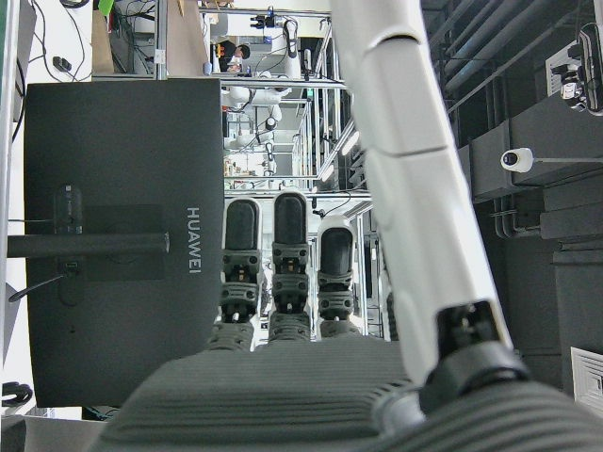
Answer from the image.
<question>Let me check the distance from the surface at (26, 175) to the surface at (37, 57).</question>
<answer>15.0 in.</answer>
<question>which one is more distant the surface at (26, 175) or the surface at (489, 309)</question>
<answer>The surface at (26, 175).</answer>
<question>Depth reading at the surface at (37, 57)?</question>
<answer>36.5 in.</answer>
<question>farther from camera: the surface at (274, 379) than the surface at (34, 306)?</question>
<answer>No.</answer>
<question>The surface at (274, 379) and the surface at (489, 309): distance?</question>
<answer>2.5 in.</answer>
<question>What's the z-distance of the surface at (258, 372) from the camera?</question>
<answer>5.1 in.</answer>
